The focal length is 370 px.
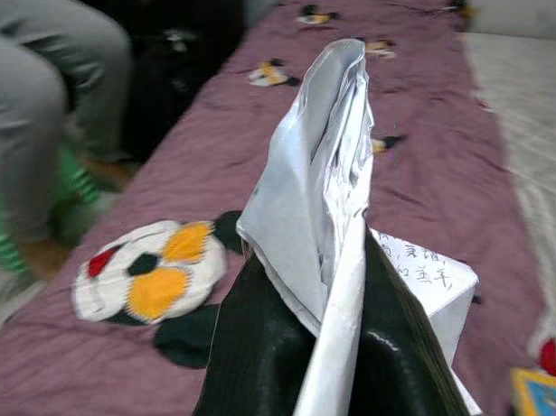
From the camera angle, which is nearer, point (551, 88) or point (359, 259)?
point (359, 259)

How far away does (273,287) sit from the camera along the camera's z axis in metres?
0.060

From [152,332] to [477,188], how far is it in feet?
1.658

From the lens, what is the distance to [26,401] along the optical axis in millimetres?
332

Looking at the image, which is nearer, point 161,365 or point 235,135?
point 161,365

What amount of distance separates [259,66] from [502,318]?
29.44 inches

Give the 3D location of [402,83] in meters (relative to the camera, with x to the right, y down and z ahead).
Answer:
(0.293, -0.294, 0.863)

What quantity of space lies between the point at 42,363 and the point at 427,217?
49.2 cm

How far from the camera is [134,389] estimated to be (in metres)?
0.332

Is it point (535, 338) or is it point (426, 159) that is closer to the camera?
point (535, 338)

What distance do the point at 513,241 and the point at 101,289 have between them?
523 millimetres

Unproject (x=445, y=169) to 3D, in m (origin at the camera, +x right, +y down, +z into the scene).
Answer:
(0.279, -0.065, 0.614)

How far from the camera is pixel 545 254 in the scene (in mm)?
516

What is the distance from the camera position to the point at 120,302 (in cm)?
41.6

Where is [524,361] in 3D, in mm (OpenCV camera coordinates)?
(254, 158, 381)

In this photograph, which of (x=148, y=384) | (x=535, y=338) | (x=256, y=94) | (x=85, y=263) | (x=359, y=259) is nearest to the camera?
(x=359, y=259)

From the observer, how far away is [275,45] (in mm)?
981

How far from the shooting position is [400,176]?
1.969 feet

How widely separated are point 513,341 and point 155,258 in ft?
1.378

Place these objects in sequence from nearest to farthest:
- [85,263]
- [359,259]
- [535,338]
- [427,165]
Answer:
[359,259] < [535,338] < [85,263] < [427,165]

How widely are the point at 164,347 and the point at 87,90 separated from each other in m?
0.734

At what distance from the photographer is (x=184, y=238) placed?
1.610 ft

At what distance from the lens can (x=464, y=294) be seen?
113 millimetres
